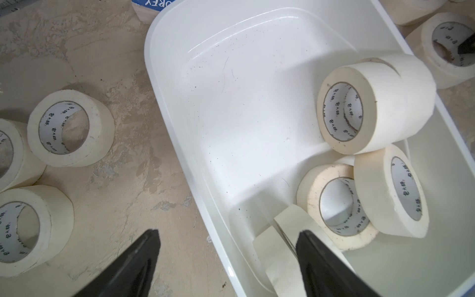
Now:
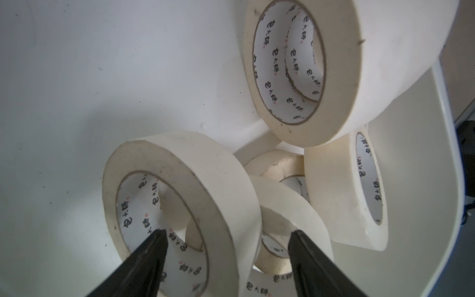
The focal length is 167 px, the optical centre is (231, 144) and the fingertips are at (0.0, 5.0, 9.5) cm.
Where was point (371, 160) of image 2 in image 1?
[413, 183]
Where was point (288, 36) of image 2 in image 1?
[346, 96]
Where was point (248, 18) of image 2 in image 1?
[323, 87]
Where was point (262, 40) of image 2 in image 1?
[330, 97]
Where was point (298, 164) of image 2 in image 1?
[349, 170]
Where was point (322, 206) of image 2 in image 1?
[365, 201]
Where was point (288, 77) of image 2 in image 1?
[345, 118]
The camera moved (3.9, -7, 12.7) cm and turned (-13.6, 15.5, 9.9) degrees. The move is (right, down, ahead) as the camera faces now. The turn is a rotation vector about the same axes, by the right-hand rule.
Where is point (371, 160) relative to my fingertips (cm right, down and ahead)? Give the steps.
Match in image 1: (413, 183)
Lens distortion: small
With the camera's turn undone = (413, 183) rotated by (13.6, -15.5, -9.9) degrees = (335, 117)
Parallax in y = 117 - 160 = -43 px
Pixels from centre = 117 - 144 = -27 px
Depth = (focal length × move down - pixels from centre × move ahead) / parallax = (167 × (-7) - (-27) × 12.7) / (-43) = (-1169 - (-342.9)) / (-43) = -826.1 / (-43) = 19.2 cm
Right of the camera ≈ 16.3 cm
Down from the camera ≈ 1.7 cm
Offset = (right, down, depth) - fingertips = (16.3, 1.7, 19.2) - (0.0, 5.0, 9.5) = (16.3, -3.3, 9.7) cm
If I closed now, would that point be between the fingertips? no
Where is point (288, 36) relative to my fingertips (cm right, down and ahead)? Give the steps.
Match in image 1: (346, 96)
Lens distortion: small
With the camera's turn undone = (346, 96) rotated by (13.6, -15.5, -9.9) degrees = (285, 43)
Parallax in y = 43 - 36 = 7 px, too small to triangulate
Depth ≈ 14.8 cm
Right of the camera ≈ 5.1 cm
Down from the camera ≈ -9.0 cm
Offset = (right, down, depth) - fingertips = (5.1, -9.0, 14.8) - (0.0, 5.0, 9.5) = (5.1, -14.0, 5.3) cm
If I closed now, would that point be between the fingertips? no
